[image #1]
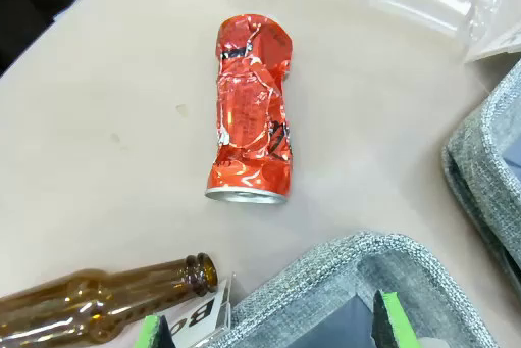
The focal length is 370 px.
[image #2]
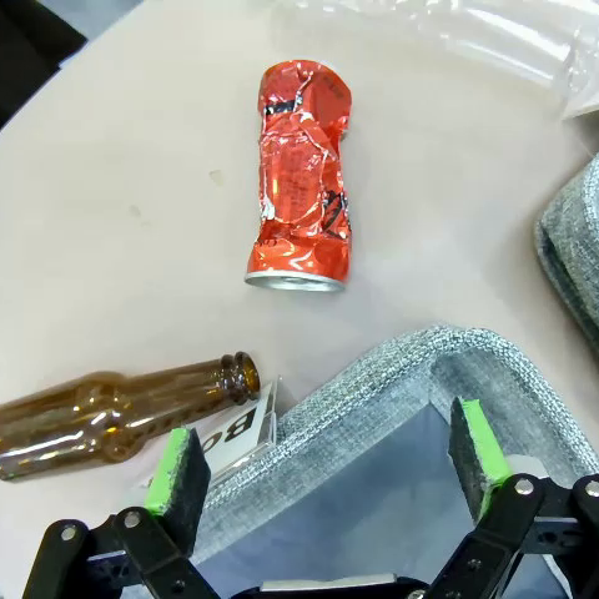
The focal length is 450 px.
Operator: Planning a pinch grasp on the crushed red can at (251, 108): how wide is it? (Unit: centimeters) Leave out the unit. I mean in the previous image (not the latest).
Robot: 4.3
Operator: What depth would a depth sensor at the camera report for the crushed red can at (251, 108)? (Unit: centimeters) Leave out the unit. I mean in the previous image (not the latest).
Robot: 21.9
